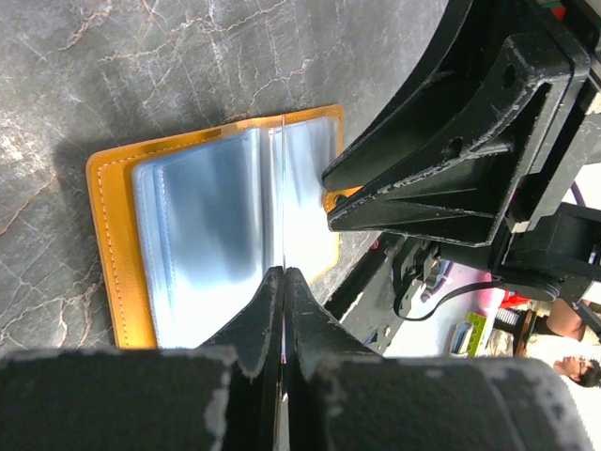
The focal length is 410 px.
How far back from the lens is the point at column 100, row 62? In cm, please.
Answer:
Approximately 12.6 centimeters.
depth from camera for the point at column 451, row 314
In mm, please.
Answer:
Approximately 632 millimeters.
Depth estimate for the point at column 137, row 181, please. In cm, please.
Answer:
Approximately 13.5 centimeters.
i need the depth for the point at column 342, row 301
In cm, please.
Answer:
Approximately 32.2 centimeters.
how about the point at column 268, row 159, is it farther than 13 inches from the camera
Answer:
No.
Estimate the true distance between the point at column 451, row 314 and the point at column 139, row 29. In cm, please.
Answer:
Approximately 61.0 centimeters.
